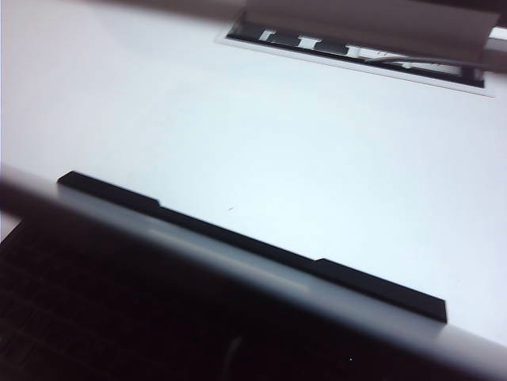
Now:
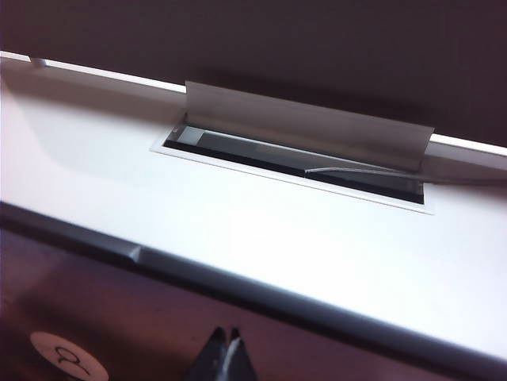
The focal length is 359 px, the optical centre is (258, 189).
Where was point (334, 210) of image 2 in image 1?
[395, 91]
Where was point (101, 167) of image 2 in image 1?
[170, 53]
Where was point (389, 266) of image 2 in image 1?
[450, 134]
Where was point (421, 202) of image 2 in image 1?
[482, 87]
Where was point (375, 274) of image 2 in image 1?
[437, 139]
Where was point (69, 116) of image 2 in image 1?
[135, 13]
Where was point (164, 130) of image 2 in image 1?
[225, 25]
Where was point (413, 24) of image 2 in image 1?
out of view
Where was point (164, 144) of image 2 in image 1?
[226, 37]
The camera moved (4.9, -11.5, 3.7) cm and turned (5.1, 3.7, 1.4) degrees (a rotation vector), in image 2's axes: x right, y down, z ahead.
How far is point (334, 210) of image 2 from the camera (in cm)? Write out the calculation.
In image 1: (395, 91)
Lens distortion: small
Corrected for the turn = (395, 91) rotated by (-5.1, -3.7, -1.4) degrees = (365, 123)
Shift in y = 123 − 210 = -87 px
Pixels from centre = 123 − 189 = -66 px
Depth = (focal length × move down − pixels from centre × move ahead) / shift = (359 × (-11.5) − (-66) × 3.7) / (-87) = (-4128.5 − (-244.2)) / (-87) = -3884.3 / (-87) = 44.6 cm
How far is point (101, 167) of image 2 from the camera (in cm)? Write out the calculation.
In image 1: (170, 53)
Lens distortion: small
Corrected for the turn = (170, 53) rotated by (-5.1, -3.7, -1.4) degrees = (145, 89)
Shift in y = 89 − 167 = -78 px
Pixels from centre = 89 − 189 = -100 px
Depth = (focal length × move down − pixels from centre × move ahead) / shift = (359 × (-11.5) − (-100) × 3.7) / (-78) = (-4128.5 − (-370)) / (-78) = -3758.5 / (-78) = 48.2 cm
